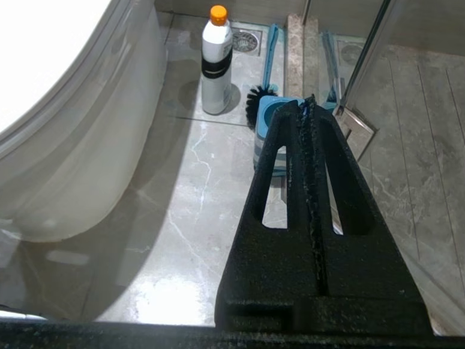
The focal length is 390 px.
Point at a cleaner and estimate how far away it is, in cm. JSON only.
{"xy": [215, 67], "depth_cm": 80.0}
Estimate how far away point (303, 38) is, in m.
1.019
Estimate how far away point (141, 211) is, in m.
0.763
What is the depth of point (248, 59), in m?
1.016
